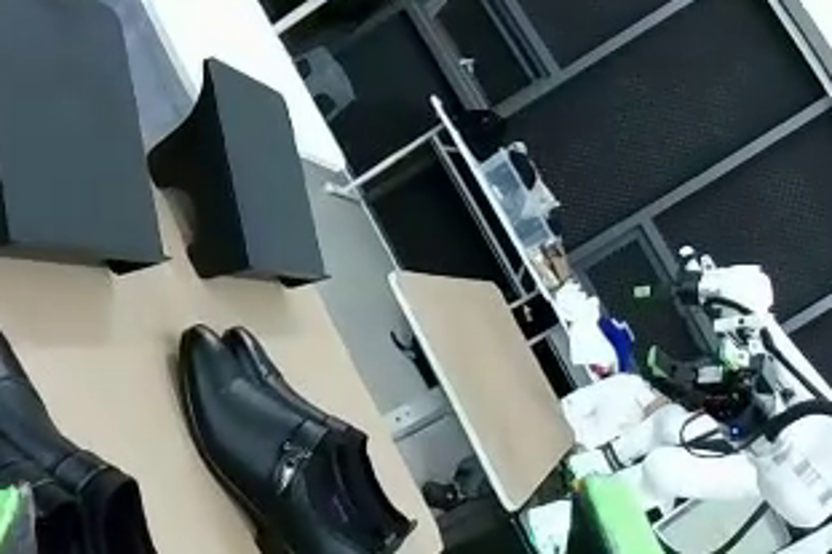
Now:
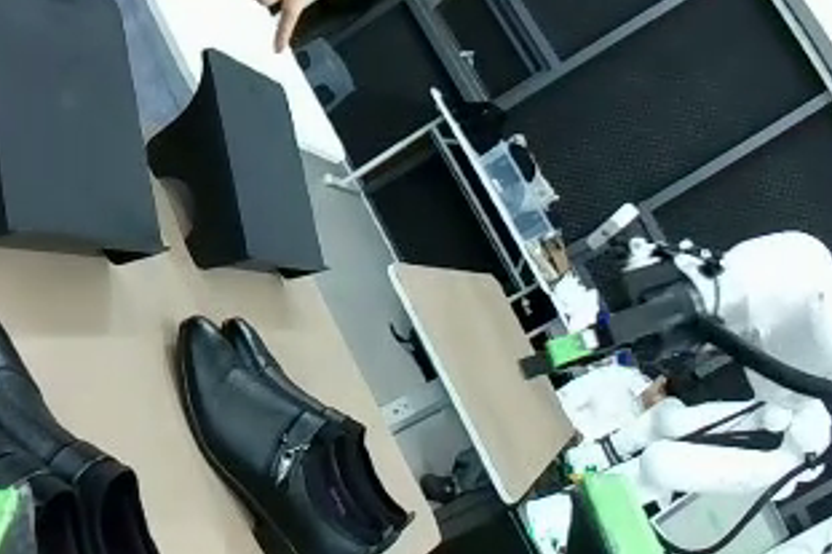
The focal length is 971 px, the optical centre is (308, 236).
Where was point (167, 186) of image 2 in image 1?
[168, 196]
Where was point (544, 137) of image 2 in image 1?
[544, 144]
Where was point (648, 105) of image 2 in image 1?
[648, 111]
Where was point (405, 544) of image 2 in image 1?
[407, 552]
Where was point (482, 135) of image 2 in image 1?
[483, 142]
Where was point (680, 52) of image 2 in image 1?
[680, 58]
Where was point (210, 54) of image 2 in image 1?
[210, 64]
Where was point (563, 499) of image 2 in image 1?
[564, 505]
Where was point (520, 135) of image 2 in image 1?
[520, 142]
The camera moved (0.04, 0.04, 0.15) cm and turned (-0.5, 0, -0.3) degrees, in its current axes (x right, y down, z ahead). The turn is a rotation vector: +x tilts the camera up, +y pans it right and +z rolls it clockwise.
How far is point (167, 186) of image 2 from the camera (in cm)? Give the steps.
In image 1: (168, 196)
Lens distortion: small
With the camera's turn undone = (168, 196) rotated by (0.5, 0, 0.3) degrees = (168, 187)
Disparity in x = 168 - 167 = 1 px, too small to triangulate
Depth by eye ≈ 106.3 cm
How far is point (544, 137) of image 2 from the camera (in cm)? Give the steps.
In image 1: (544, 144)
Lens distortion: small
With the camera's turn undone = (544, 144) rotated by (0.5, 0, 0.3) degrees = (545, 137)
Disparity in x = 545 - 544 = 1 px, too small to triangulate
Depth by eye ≈ 465.5 cm
